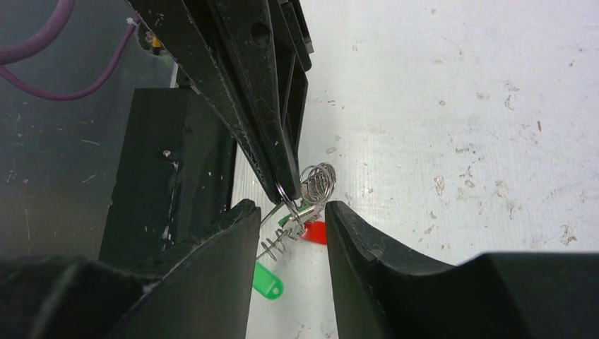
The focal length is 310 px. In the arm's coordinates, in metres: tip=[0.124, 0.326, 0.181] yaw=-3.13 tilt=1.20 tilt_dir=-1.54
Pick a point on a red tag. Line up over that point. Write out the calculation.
Red tag: pixel (315, 234)
Going straight down, the gripper lands at: (303, 242)
Gap right in the picture ≈ 0.013 m
Gap up in the picture ≈ 0.008 m
Picture right, in the arm's axes = (cos(yaw), sin(yaw)) = (cos(-3.13), sin(-3.13)) = (-1.000, -0.012)
Picture up, in the arm's axes = (-sin(yaw), cos(yaw)) = (0.012, -1.000)
Move = gap right × picture right + gap up × picture up = 0.013 × (-1.000, -0.012) + 0.008 × (0.012, -1.000) = (-0.013, -0.008) m
New position = tip + move = (0.124, 0.326) + (-0.013, -0.008) = (0.111, 0.318) m
Length of the move = √((-0.013)² + (-0.008)²) = 0.015 m
Lined up before the move (within 0.02 m)? 0.015 < 0.02, so yes
